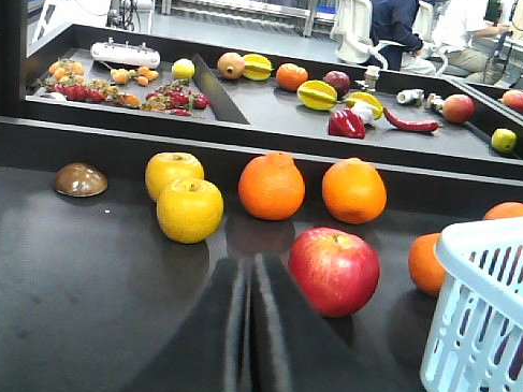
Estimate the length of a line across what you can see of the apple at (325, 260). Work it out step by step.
Actual span ~ 9.6 cm
Opposite edges: (300, 235), (366, 301)
Span in the image = sqrt((366 - 300)**2 + (301 - 235)**2) = 93 px
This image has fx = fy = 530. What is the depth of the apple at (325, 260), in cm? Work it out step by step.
Distance from the camera = focal length * actual span / span in the image = 530 * 9.6 / 93 = 54.7 cm
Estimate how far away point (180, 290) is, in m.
0.575
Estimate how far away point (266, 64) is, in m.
1.532
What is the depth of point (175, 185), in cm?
66.3
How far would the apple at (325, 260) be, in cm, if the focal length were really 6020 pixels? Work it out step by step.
Distance from the camera = focal length * actual span / span in the image = 6020 * 9.6 / 93 = 621.4 cm
